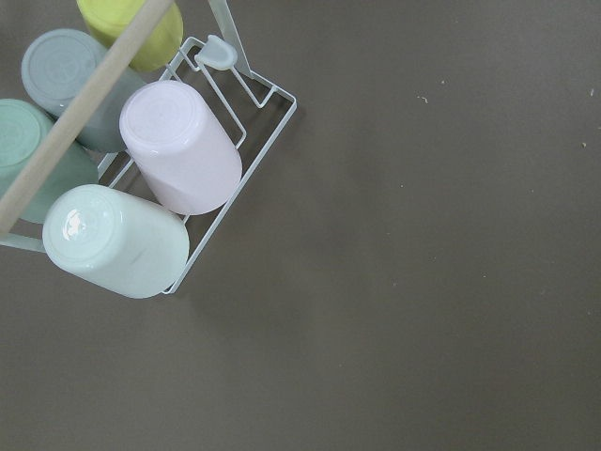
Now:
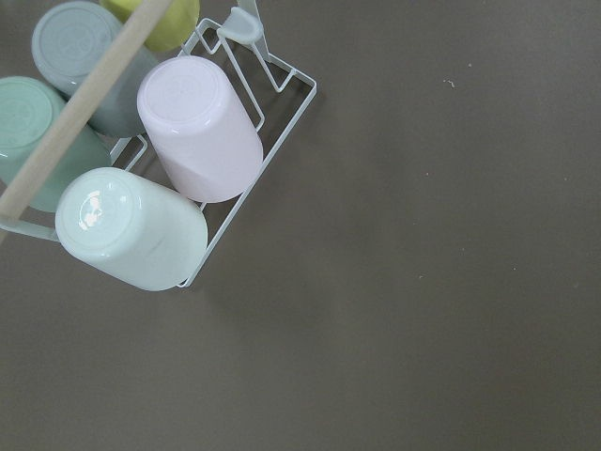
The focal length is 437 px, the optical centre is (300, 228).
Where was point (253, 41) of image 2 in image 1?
[229, 66]
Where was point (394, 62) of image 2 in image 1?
[371, 79]
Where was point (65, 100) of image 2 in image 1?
[52, 121]
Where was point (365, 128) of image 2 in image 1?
[343, 142]
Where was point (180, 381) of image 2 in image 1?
[165, 383]
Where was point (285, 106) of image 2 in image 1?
[267, 121]
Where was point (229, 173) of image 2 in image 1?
[208, 188]
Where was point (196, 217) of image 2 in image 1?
[178, 229]
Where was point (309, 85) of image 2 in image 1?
[289, 101]
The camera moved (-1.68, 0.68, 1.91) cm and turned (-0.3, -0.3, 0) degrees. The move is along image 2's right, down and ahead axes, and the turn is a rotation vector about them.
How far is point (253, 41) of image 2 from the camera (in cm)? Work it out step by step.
Same point in image 1: (229, 66)
Lens distortion: small
Corrected for the turn = (229, 66) rotated by (0.3, 0.3, 0) degrees = (231, 64)
Disparity in y = 64 − 41 = 23 px
Pixels from centre = 64 − 228 = -164 px
Depth = (focal length × move down − pixels from centre × move ahead) ÷ disparity = (437 × 0.68 − (-164) × 1.91) ÷ 23 = (297.16 − (-313.24)) ÷ 23 = 610.4 ÷ 23 = 26.5 cm
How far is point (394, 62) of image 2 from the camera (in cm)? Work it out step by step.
Same point in image 1: (371, 79)
Lens distortion: small
Corrected for the turn = (371, 79) rotated by (0.3, 0.3, 0) degrees = (373, 76)
Disparity in x = 373 − 394 = -21 px
Pixels from centre = 373 − 300 = 73 px
Depth = (focal length × move right − pixels from centre × move ahead) ÷ disparity = (437 × (-1.68) − 73 × 1.91) ÷ (-21) = (-734.16 − 139.43) ÷ (-21) = -873.59 ÷ (-21) = 41.6 cm
